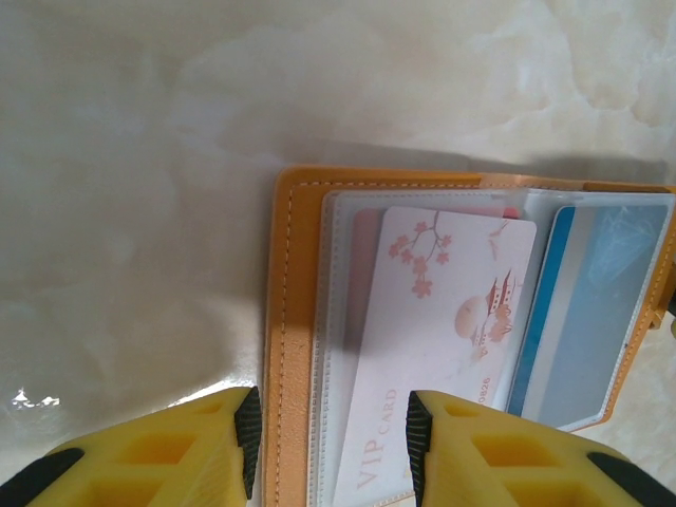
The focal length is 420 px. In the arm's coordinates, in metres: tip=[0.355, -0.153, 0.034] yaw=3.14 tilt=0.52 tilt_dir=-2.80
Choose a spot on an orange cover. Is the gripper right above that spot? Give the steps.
Orange cover: at (303, 187)
Where the gripper would land: (310, 381)
Gap right in the picture ≈ -0.001 m
Gap up in the picture ≈ 0.048 m
Picture right, in the arm's axes = (cos(yaw), sin(yaw)) = (cos(3.14), sin(3.14)) = (-1.000, 0.002)
Picture up, in the arm's axes = (-sin(yaw), cos(yaw)) = (-0.002, -1.000)
Move = gap right × picture right + gap up × picture up = -0.001 × (-1.000, 0.002) + 0.048 × (-0.002, -1.000) = (0.001, -0.048) m
New position = tip + move = (0.355, -0.153) + (0.001, -0.048) = (0.356, -0.201) m
Distance to move = √(0.001² + (-0.048)²) = 0.048 m
Lined up (within 0.02 m)? 0.048 ≥ 0.02, so no
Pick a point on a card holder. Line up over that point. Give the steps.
Card holder: at (299, 280)
Where the gripper would land: (310, 381)
Gap right in the picture ≈ -0.002 m
Gap up in the picture ≈ 0.027 m
Picture right, in the arm's axes = (cos(yaw), sin(yaw)) = (cos(3.14), sin(3.14)) = (-1.000, 0.002)
Picture up, in the arm's axes = (-sin(yaw), cos(yaw)) = (-0.002, -1.000)
Move = gap right × picture right + gap up × picture up = -0.002 × (-1.000, 0.002) + 0.027 × (-0.002, -1.000) = (0.002, -0.027) m
New position = tip + move = (0.355, -0.153) + (0.002, -0.027) = (0.357, -0.180) m
Distance to move = √(0.002² + (-0.027)²) = 0.027 m
Already lined up (within 0.02 m)? 0.027 ≥ 0.02, so no
